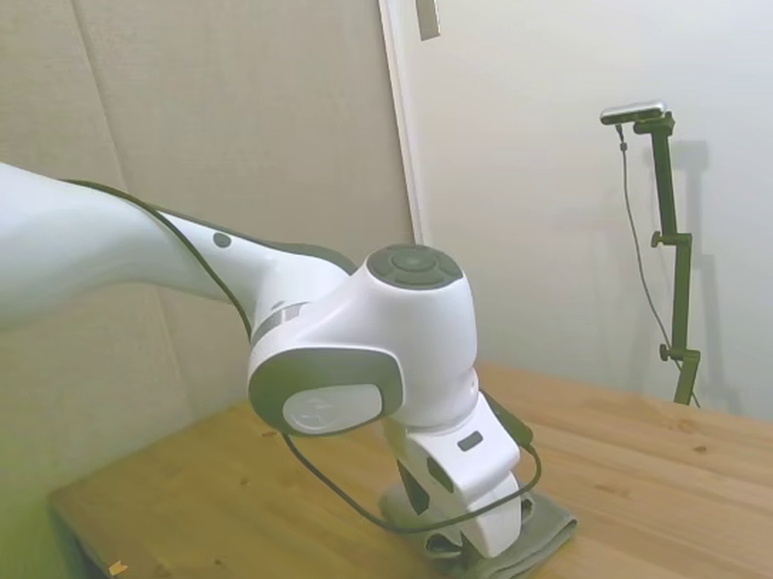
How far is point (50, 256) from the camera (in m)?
0.327
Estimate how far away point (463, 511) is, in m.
0.482
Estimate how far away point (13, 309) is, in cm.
32.1
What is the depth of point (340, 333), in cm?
39.5
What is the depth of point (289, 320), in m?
0.411
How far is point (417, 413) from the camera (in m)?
0.445
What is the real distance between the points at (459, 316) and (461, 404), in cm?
8.6
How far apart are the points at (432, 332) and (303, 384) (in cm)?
9.6
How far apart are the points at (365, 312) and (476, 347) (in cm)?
10.1
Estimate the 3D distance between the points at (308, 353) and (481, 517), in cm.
19.4
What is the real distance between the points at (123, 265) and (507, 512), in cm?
35.4
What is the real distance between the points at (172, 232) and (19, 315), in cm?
12.1
